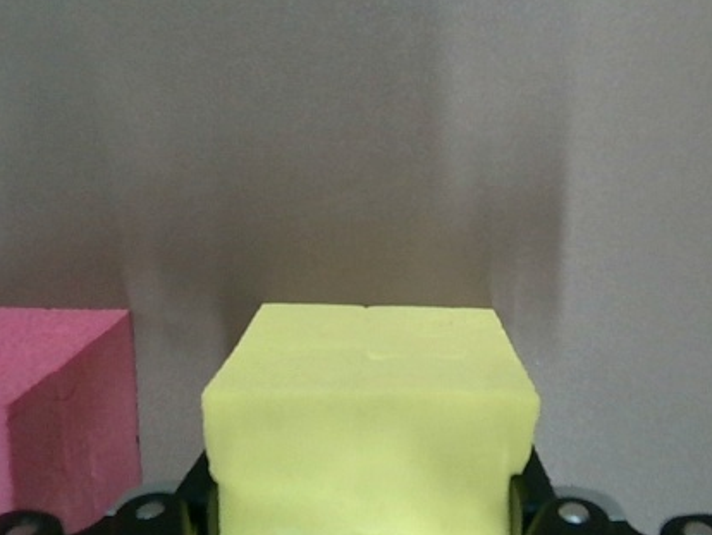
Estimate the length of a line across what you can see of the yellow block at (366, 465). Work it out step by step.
Physical size ≈ 5.9 cm
Opposite edges: (210, 465), (523, 465)
Size in pixels = 523 - 210 = 313 px
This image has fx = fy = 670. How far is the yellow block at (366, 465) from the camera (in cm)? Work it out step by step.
Depth = focal length × physical size / size in pixels = 670 × 5.9 / 313 = 12.6 cm
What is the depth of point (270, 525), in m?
0.120
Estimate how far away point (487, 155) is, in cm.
17.4
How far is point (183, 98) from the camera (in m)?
0.168
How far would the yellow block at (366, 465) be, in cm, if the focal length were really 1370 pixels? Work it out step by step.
Depth = focal length × physical size / size in pixels = 1370 × 5.9 / 313 = 25.8 cm
